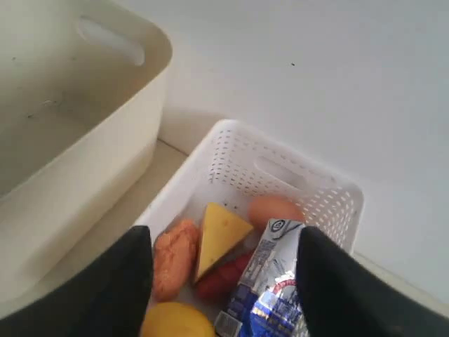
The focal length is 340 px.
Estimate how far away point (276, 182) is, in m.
0.342
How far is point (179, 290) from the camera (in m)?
0.294
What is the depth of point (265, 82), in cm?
28.3
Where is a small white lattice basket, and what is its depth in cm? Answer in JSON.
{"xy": [231, 151], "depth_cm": 34.2}
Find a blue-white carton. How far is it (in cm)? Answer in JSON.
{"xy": [263, 288], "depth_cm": 25.2}
